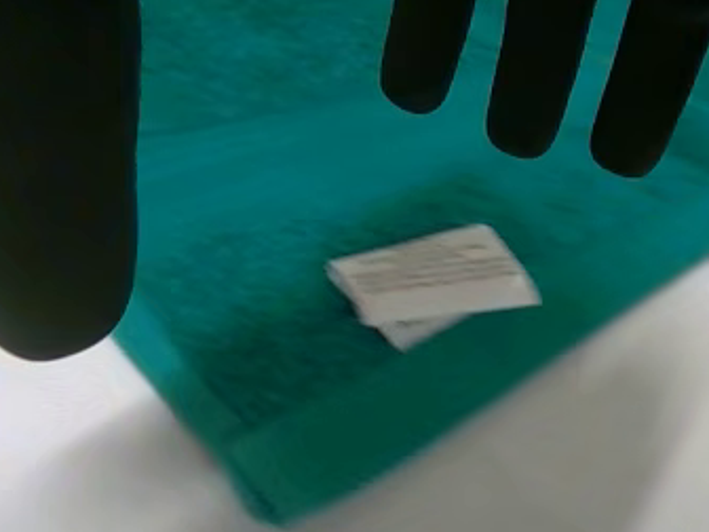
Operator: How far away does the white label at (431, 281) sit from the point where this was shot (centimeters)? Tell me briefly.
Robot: The distance from the camera to the white label at (431, 281) is 20.3 centimeters.
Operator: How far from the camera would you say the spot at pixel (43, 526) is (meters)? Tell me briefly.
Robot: The estimated depth of the spot at pixel (43, 526) from the camera is 0.138 meters.
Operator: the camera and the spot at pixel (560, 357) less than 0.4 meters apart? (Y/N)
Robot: Y.
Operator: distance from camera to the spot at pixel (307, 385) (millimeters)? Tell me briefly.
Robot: In this image, the depth of the spot at pixel (307, 385) is roughly 172 millimeters.
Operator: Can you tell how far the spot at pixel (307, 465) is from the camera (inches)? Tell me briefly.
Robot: The distance from the camera to the spot at pixel (307, 465) is 6.2 inches.
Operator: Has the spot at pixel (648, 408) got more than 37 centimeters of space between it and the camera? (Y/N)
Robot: N.
